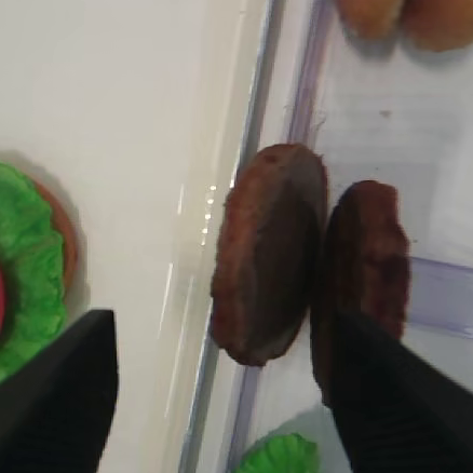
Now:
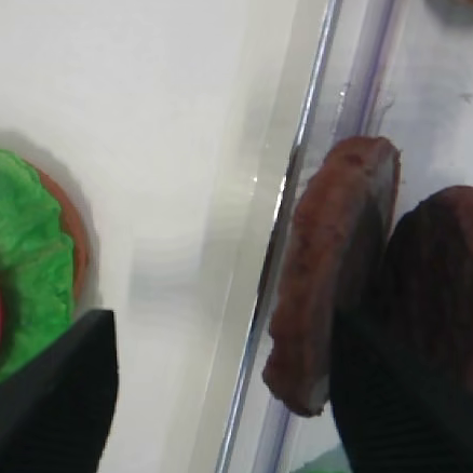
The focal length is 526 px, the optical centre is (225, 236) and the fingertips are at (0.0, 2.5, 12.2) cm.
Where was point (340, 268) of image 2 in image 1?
[260, 240]
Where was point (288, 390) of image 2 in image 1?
[227, 340]
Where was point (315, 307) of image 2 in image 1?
[241, 268]
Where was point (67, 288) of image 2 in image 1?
[58, 275]
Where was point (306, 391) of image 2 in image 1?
[239, 338]
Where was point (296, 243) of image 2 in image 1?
[226, 221]
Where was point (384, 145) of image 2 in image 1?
[300, 149]
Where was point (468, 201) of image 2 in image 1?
[365, 189]
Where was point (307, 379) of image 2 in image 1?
[239, 327]
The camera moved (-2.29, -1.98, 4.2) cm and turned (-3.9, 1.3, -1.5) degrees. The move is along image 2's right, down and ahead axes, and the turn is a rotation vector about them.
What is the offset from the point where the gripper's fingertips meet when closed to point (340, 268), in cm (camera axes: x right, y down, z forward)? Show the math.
Match in image 1: (260, 240)
Lens distortion: small
With the camera's turn undone = (260, 240) rotated by (3.9, -1.3, 1.5) degrees = (248, 205)
Disparity in x = 248 - 340 = -92 px
Pixels from centre = 248 - 225 = 23 px
Depth = (focal length × move right - pixels from centre × move ahead) / disparity = (526 × (-2.29) - 23 × 4.2) / (-92) = (-1204.54 - 96.6) / (-92) = -1301.14 / (-92) = 14.1 cm
Right of the camera = (x - centre x) × depth / focal length = (340 - 225) × 14.1 / 526 = 3.1 cm
Down from the camera = (y - centre y) × depth / focal length = (268 - 236) × 14.1 / 526 = 0.9 cm
Offset = (right, down, depth) - fingertips = (3.1, 0.9, 14.1) - (0.0, 2.5, 12.2) = (3.1, -1.6, 1.9) cm
Between the fingers? no
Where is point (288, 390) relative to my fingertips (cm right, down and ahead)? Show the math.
Match in image 1: (227, 340)
Lens distortion: small
With the camera's turn undone = (227, 340) rotated by (3.9, -1.3, 1.5) degrees = (213, 303)
Disparity in y = 303 - 390 = -87 px
Pixels from centre = 303 - 236 = 67 px
Depth = (focal length × move down - pixels from centre × move ahead) / disparity = (526 × (-1.98) - 67 × 4.2) / (-87) = (-1041.48 - 281.4) / (-87) = -1322.88 / (-87) = 15.2 cm
Right of the camera = (x - centre x) × depth / focal length = (288 - 225) × 15.2 / 526 = 1.8 cm
Down from the camera = (y - centre y) × depth / focal length = (390 - 236) × 15.2 / 526 = 4.5 cm
Offset = (right, down, depth) - fingertips = (1.8, 4.5, 15.2) - (0.0, 2.5, 12.2) = (1.8, 2.0, 3.0) cm
Between the fingers? no
